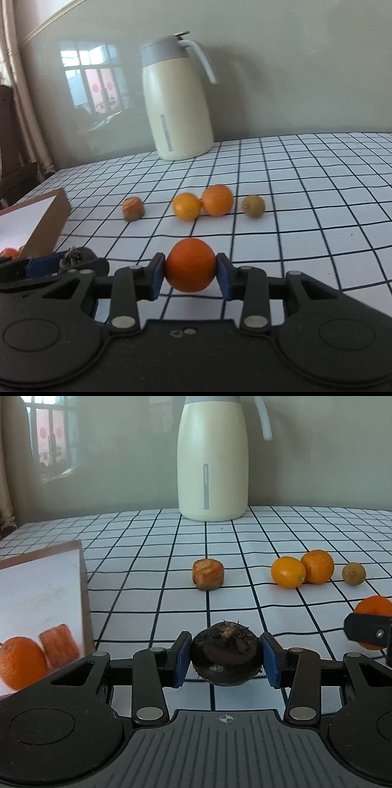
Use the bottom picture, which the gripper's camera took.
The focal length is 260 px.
The cream thermos jug located at (213, 450) from the dark brown round fruit located at (225, 654), distance? Tell me briefly.
Straight line: 37.3 centimetres.
The small brown fruit located at (353, 573) from the yellow-orange fruit located at (288, 572), distance? Tell me briefly.
Straight line: 7.7 centimetres.
Tell me how wide the carrot stub located at (208, 574) is. Tell me briefly.
3.4 centimetres
closer one? the small brown fruit located at (353, 573) / the cream thermos jug located at (213, 450)
Tell me briefly.
Should be the small brown fruit.
